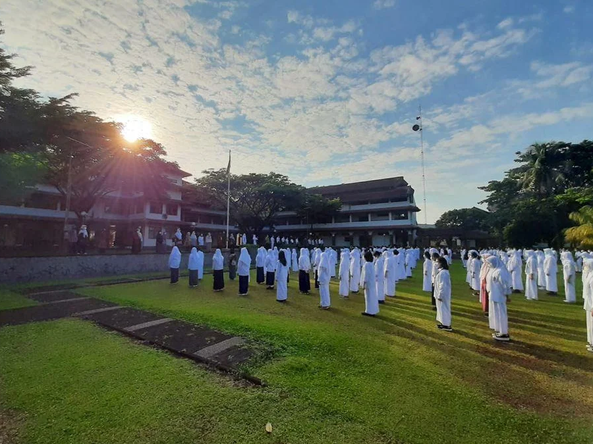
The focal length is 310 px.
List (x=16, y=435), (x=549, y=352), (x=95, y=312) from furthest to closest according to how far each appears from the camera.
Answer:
(x=95, y=312)
(x=549, y=352)
(x=16, y=435)

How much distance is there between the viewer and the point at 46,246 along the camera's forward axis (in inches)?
678

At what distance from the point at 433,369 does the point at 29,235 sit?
27895 mm

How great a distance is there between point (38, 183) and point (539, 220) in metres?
37.0

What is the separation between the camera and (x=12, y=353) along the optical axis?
15.6ft

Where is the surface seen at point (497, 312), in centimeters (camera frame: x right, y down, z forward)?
(387, 175, 617)

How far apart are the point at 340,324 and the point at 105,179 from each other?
2019 cm

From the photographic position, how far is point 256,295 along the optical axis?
10689mm

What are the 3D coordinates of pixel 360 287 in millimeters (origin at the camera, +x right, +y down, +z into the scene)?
(2584, 2681, 12896)

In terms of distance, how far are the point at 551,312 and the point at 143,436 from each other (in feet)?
33.3

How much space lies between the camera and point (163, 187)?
1051 inches

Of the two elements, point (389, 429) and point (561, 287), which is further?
point (561, 287)

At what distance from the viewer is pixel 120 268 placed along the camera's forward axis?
50.3 ft

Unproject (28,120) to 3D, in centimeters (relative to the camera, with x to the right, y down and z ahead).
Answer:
(-1149, -434, 1292)

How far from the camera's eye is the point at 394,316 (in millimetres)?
7894

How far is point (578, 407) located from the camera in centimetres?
365

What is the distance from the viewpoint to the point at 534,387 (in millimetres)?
4110

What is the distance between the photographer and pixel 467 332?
656 cm

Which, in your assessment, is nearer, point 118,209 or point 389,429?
point 389,429

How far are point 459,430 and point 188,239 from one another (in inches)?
1044

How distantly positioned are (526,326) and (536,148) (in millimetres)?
32327

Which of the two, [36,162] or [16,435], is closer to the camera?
[16,435]

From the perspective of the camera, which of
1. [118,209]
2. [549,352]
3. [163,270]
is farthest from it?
[118,209]
